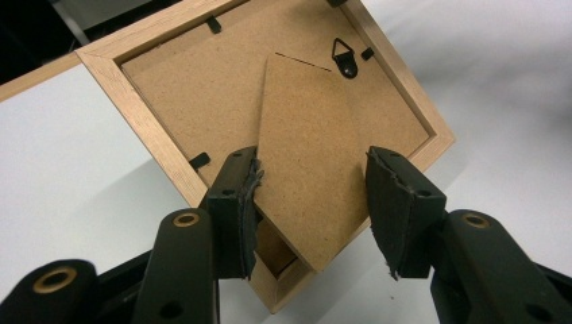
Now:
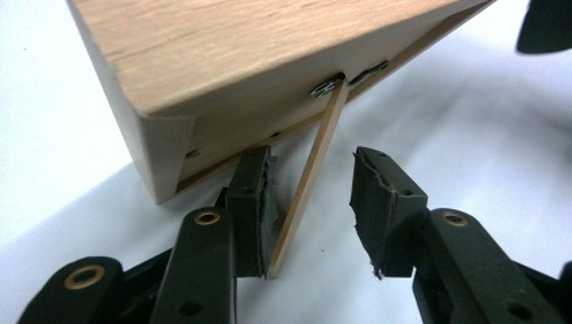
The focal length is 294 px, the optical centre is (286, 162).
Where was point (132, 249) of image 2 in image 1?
hidden
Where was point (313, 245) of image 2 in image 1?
[381, 290]
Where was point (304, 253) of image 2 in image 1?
[369, 299]
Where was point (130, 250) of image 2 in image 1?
hidden
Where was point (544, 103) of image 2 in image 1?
out of view
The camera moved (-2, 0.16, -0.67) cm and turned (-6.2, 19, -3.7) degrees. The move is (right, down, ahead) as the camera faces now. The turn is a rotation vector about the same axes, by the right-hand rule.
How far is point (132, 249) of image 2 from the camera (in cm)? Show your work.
In image 1: hidden, so can't triangulate
Depth ≈ 13.1 cm
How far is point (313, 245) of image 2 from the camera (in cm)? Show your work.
In image 1: (381, 290)
Lens distortion: small
Corrected for the turn = (381, 290) rotated by (6.2, -19, 3.7) degrees = (272, 251)
Disparity in x = 272 - 313 = -41 px
Pixels from centre = 272 - 286 = -14 px
Depth = (focal length * move right - pixels from centre * move ahead) / disparity = (294 * (-2) - (-14) * (-0.67)) / (-41) = (-588 - 9.38) / (-41) = -597.38 / (-41) = 14.6 cm
